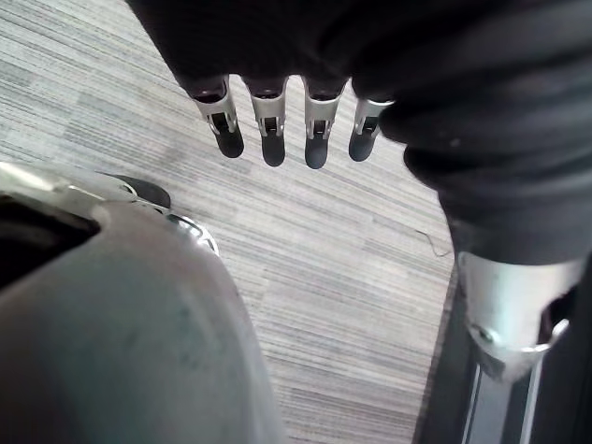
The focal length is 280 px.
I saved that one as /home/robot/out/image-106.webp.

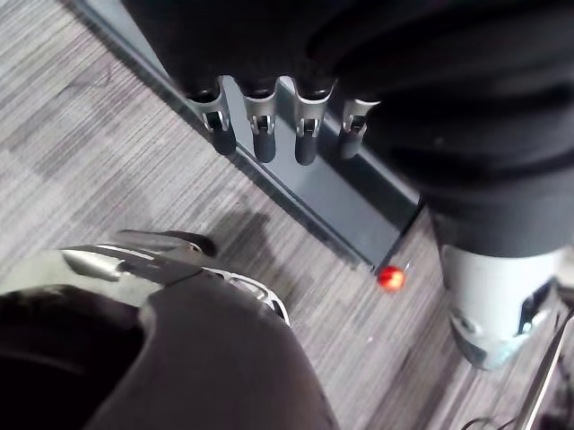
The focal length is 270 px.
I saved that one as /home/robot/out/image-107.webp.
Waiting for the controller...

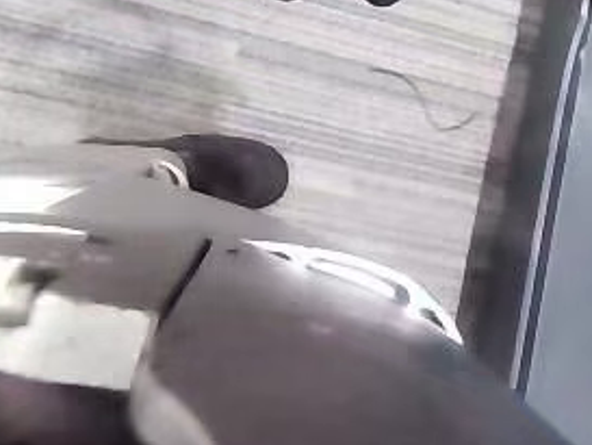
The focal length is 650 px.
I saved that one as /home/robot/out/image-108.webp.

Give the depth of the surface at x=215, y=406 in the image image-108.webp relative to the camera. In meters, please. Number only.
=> 0.098
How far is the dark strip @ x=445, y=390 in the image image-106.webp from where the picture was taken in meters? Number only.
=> 0.637
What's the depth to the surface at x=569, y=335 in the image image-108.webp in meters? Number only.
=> 0.508
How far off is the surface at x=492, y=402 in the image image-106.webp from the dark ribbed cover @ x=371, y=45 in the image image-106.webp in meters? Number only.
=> 0.765
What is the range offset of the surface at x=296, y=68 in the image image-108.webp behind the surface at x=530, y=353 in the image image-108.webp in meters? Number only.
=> 0.093
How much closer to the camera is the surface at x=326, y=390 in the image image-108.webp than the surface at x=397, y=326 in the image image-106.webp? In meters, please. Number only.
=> 0.584
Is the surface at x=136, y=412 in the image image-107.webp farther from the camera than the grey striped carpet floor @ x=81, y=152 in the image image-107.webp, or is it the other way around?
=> grey striped carpet floor @ x=81, y=152 in the image image-107.webp
